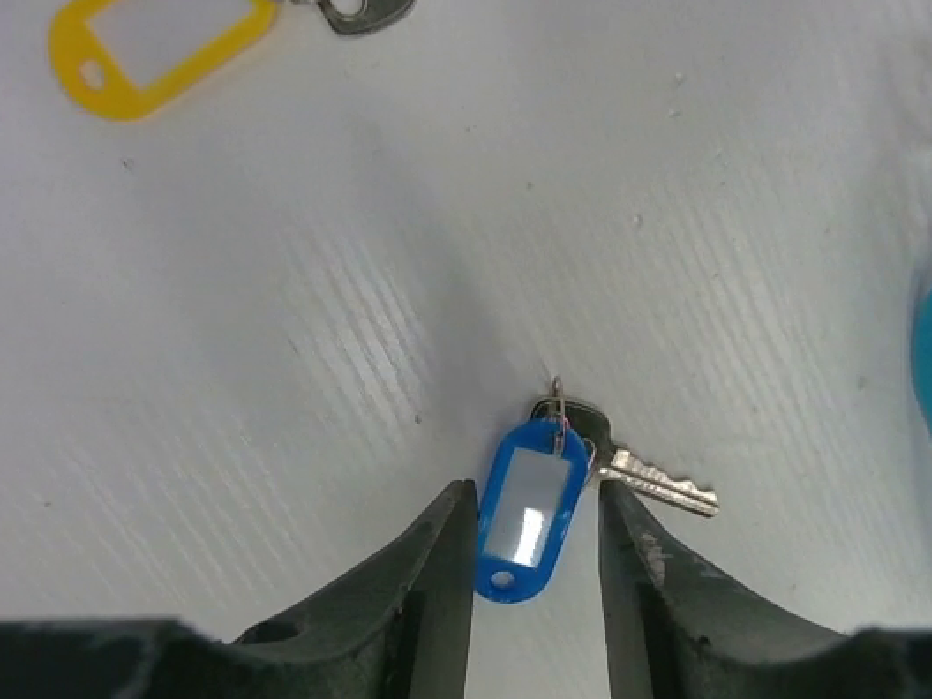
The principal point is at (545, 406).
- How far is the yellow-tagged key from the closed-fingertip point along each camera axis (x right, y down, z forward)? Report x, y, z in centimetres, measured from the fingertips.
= (-9.0, -8.7, -1.1)
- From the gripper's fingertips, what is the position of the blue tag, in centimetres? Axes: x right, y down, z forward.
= (-0.1, 0.2, 1.6)
